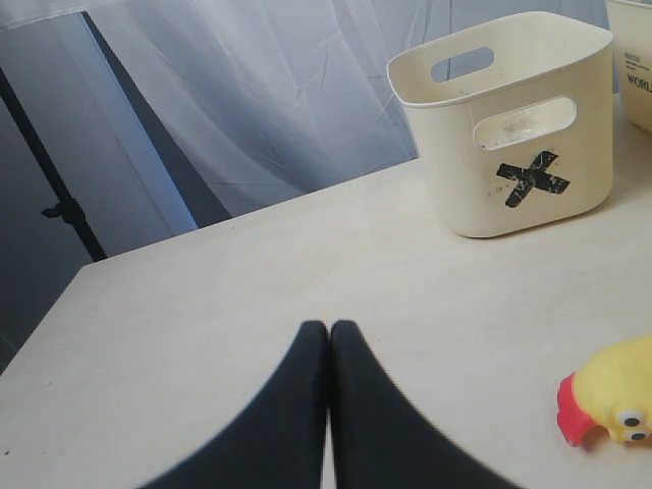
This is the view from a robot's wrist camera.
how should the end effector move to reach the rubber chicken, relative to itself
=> It's 0.148 m right, 0.108 m down and 0.118 m forward.
